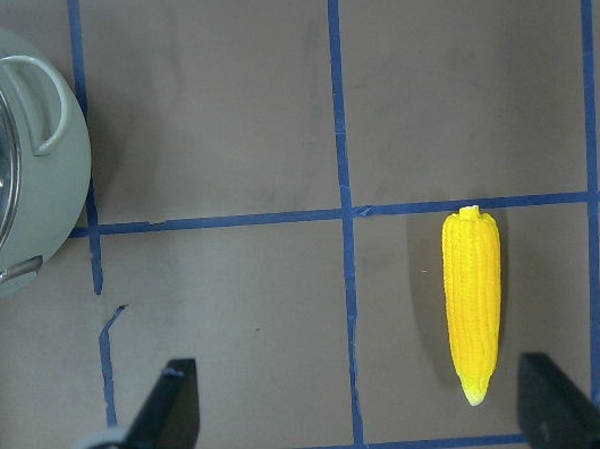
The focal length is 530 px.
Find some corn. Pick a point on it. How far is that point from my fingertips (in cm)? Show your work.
Where the fingertips would meet: pixel (354, 368), depth ≈ 16.0 cm
Corn: pixel (470, 236), depth ≈ 46.2 cm
Forward = object depth - fingertip depth = 46.2 - 16.0 = 30.2 cm
Right of the fingertips ≈ 12.4 cm
Down from the fingertips ≈ -0.7 cm
Straight-line distance = sqrt(forward^2 + right^2 + down^2) = sqrt(30.2^2 + 12.4^2 + (-0.7)^2) = 32.7 cm
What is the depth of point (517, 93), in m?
0.494
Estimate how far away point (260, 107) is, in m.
0.496
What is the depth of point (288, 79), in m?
0.494
